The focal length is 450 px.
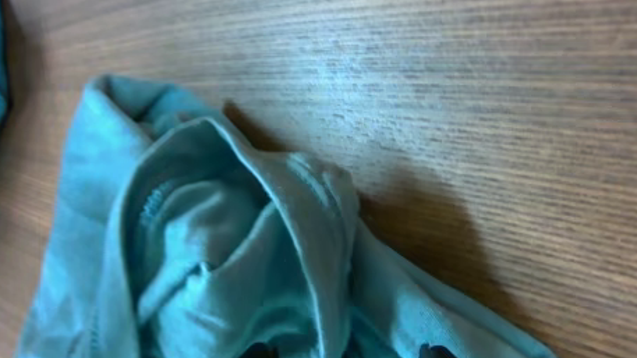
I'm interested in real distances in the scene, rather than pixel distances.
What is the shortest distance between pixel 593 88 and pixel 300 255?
3.56 inches

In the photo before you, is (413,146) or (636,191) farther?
(413,146)

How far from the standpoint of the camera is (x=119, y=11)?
10.77 inches

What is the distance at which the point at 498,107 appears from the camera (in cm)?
13.3

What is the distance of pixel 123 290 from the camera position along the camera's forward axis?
15.7cm

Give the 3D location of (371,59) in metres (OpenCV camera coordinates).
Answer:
(0.019, -0.043, 0.163)

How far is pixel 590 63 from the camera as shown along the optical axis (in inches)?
4.66

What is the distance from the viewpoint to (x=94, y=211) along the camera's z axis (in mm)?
185

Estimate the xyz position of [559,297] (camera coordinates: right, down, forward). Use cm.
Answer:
(6.7, 3.3, 11.9)

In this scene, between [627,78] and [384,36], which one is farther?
[384,36]

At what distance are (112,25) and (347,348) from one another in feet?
0.78

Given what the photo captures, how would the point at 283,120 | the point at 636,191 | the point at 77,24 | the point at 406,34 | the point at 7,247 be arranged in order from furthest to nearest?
the point at 7,247 → the point at 77,24 → the point at 283,120 → the point at 406,34 → the point at 636,191

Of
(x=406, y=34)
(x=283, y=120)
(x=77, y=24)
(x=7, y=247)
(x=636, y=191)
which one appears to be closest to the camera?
(x=636, y=191)

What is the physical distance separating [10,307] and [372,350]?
344mm

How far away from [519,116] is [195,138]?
106 mm

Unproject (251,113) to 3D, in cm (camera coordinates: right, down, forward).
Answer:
(-2.8, -2.8, 20.0)

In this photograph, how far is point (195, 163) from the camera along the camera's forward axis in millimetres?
162

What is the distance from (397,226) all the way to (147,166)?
0.286 feet

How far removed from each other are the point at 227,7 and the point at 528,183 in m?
0.15

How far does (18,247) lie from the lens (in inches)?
13.93

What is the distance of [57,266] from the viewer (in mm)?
192

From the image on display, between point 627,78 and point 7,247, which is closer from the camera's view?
point 627,78

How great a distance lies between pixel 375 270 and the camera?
134mm
